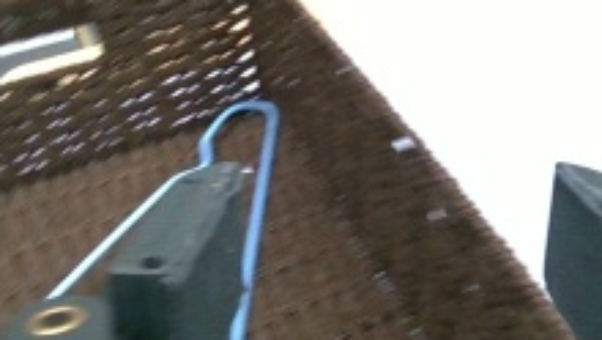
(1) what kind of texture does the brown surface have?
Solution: a woven, wicker-like texture
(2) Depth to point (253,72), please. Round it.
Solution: 39 cm
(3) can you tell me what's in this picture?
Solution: a blurry view from a gripper with dark jaws, next to a thin blue hanger-like loop inside a brown woven basket, with a bright white area at the upper right.
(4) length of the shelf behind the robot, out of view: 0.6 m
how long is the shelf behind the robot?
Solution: the shelf behind the robot is 0.6 m long.
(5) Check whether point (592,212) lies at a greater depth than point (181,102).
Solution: nope
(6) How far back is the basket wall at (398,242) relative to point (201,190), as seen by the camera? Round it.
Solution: 17 cm
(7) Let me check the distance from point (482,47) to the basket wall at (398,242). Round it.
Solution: 24 cm
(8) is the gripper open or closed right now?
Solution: it's open
